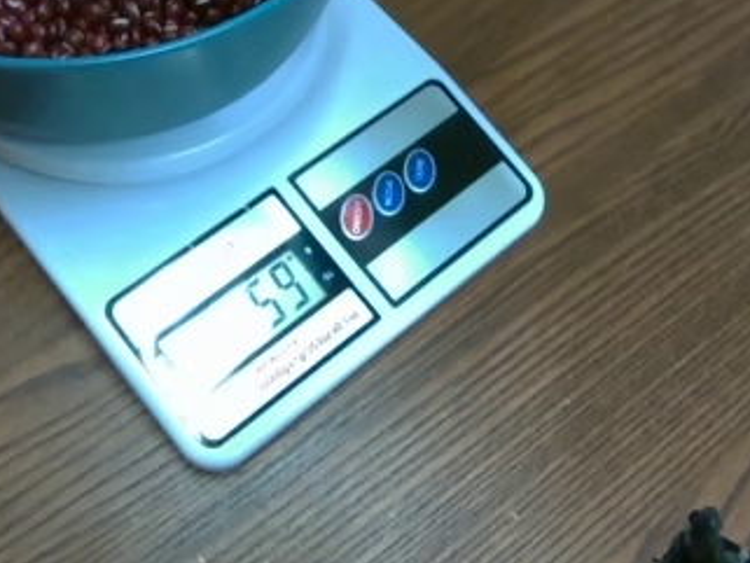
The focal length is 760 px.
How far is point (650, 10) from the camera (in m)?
0.315
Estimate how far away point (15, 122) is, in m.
0.204
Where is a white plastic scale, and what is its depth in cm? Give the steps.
Position in the image: (248, 239)
Edge pixels: (63, 292), (402, 33)
Apparent size = sqrt((402 - 63)**2 + (292 - 33)**2) = 427 px
Actual size ~ 14.9 cm
Depth = focal length * actual size / apparent size = 760 * 14.9 / 427 = 26.5 cm
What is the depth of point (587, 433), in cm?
24.9
